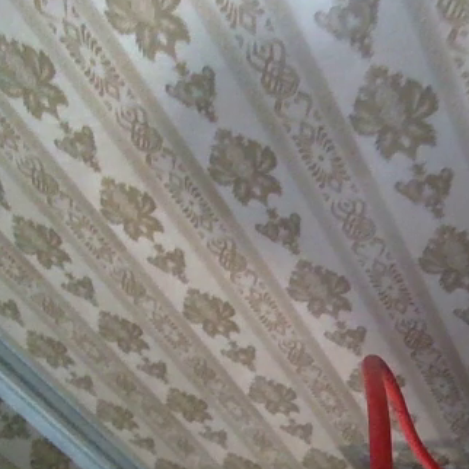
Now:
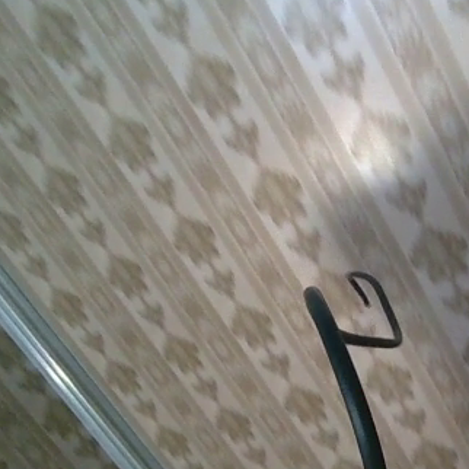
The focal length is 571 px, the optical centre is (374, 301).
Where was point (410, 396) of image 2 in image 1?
[347, 311]
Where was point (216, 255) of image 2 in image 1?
[62, 103]
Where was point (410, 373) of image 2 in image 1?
[348, 282]
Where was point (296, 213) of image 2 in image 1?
[174, 38]
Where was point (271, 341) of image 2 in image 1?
[158, 231]
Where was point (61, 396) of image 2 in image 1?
out of view
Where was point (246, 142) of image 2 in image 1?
out of view
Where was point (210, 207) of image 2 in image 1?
[40, 23]
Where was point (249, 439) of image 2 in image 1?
[144, 350]
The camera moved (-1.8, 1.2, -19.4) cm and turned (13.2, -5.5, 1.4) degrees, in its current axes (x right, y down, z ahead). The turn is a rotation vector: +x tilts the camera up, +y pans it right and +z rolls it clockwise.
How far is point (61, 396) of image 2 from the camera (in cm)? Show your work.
In image 1: out of view, so can't triangulate
Depth ≈ 89.1 cm
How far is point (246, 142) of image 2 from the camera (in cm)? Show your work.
In image 1: out of view, so can't triangulate
Depth ≈ 62.7 cm
